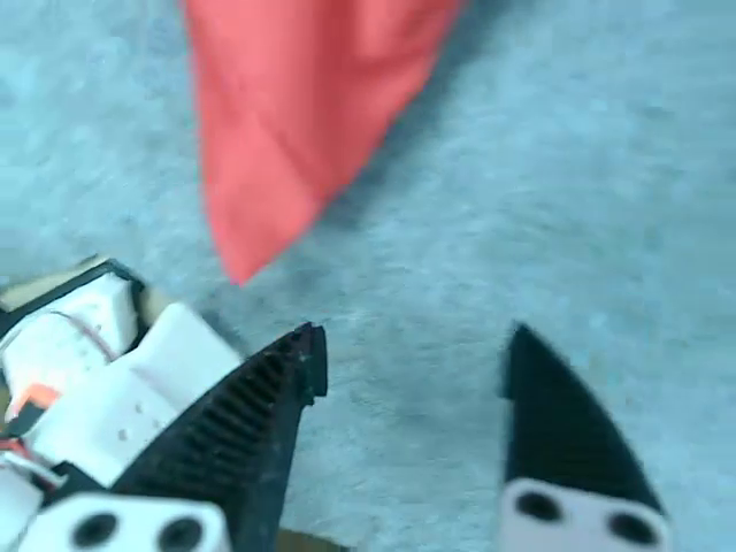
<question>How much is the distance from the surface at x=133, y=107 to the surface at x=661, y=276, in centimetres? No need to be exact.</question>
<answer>21 cm.</answer>
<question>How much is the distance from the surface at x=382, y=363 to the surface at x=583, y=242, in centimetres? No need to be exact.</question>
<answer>10 cm.</answer>
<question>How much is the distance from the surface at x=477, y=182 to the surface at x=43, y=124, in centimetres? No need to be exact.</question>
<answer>16 cm.</answer>
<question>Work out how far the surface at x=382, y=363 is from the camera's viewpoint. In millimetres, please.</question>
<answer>237 mm.</answer>
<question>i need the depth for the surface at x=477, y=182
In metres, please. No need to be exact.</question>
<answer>0.19 m.</answer>
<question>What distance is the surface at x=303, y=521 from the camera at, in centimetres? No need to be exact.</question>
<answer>29 cm.</answer>
